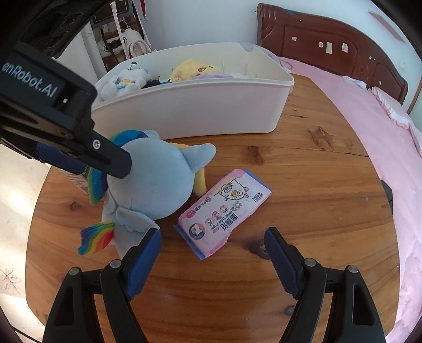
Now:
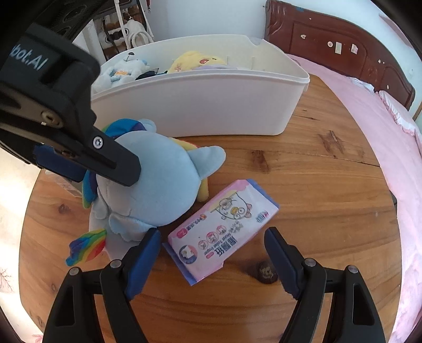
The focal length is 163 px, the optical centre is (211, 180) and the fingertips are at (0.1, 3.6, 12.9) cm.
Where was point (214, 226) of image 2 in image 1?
[218, 206]
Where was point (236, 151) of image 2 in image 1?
[233, 147]
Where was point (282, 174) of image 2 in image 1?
[274, 165]
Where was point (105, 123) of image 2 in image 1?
[112, 132]
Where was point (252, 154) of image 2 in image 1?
[248, 150]
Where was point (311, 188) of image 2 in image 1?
[301, 176]
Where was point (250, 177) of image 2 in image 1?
[246, 168]
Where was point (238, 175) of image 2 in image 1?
[235, 167]
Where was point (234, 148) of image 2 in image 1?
[231, 145]
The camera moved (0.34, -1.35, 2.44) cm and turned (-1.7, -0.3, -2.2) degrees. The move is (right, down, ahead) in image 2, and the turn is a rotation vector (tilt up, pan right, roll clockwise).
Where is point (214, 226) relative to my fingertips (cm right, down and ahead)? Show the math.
Match in image 1: (218, 206)
Lens distortion: small
Without the rotation = (218, 206) rotated by (1.7, 0.3, 2.2) degrees = (218, 201)
Disparity in y = 201 - 226 = -25 px
Pixels from centre = 201 - 180 = 21 px
Depth = (focal length * move down - pixels from centre * move ahead) / disparity = (163 * (-1.35) - 21 * 2.44) / (-25) = (-220.05 - 51.24) / (-25) = -271.29 / (-25) = 10.9 cm
Right of the camera ≈ 0.2 cm
Down from the camera ≈ 3.2 cm
From the fingertips = (right, down, depth) - fingertips = (0.2, 3.2, 10.9) - (0.1, 3.6, 12.9) = (0.1, -0.4, -2.0) cm
If I closed now, would that point be between the fingertips? maybe
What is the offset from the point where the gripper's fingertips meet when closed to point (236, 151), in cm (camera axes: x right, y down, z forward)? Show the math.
Match in image 1: (233, 147)
Lens distortion: small
Without the rotation = (233, 147) rotated by (1.7, 0.3, 2.2) degrees = (235, 143)
Disparity in y = 143 - 151 = -8 px, too small to triangulate
Depth by eye ≈ 17.1 cm
Right of the camera = (x - centre x) * depth / focal length = (236 - 211) * 17.1 / 163 = 2.6 cm
Down from the camera = (y - centre y) * depth / focal length = (151 - 180) * 17.1 / 163 = -3.0 cm
From the fingertips = (right, down, depth) - fingertips = (2.6, -3.0, 17.1) - (0.1, 3.6, 12.9) = (2.5, -6.6, 4.2) cm
If I closed now, would that point be between the fingertips? no
